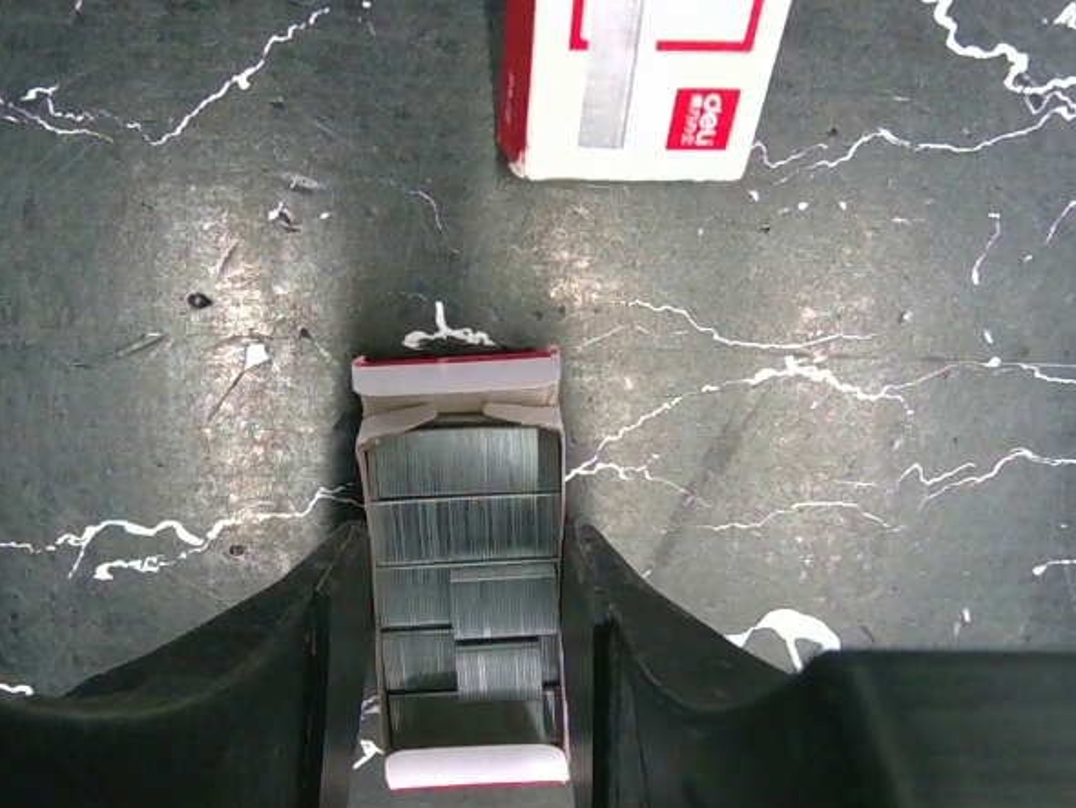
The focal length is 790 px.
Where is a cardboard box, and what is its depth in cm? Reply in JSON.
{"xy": [633, 73], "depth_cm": 12.0}
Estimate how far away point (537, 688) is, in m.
0.150
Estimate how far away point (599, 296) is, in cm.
14.4
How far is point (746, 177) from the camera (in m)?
0.141
